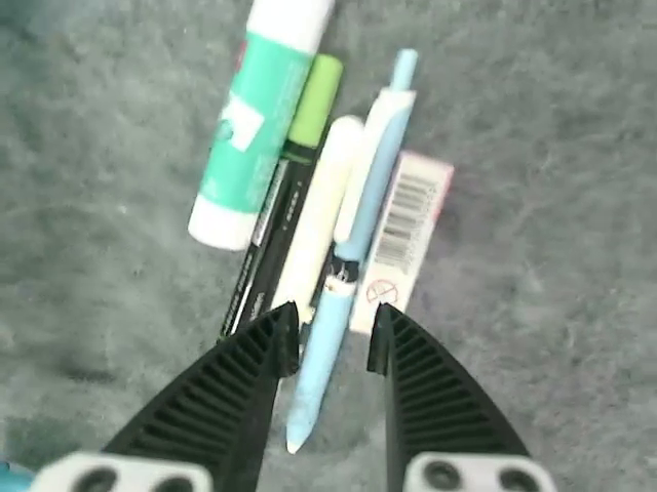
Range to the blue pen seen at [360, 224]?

It's roughly 0.151 m from the lens.

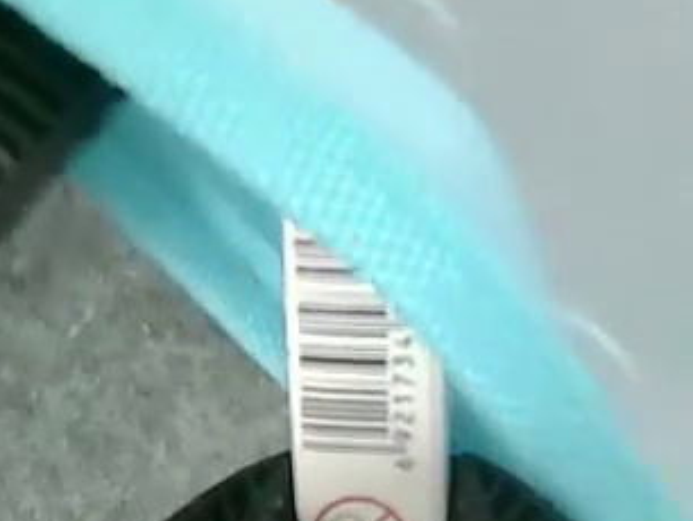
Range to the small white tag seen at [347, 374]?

It's roughly 0.115 m from the lens.

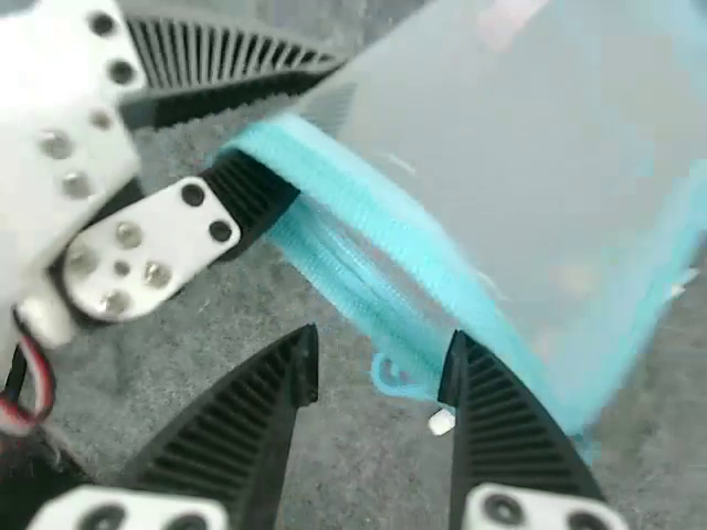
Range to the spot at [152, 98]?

It's roughly 0.136 m from the lens.

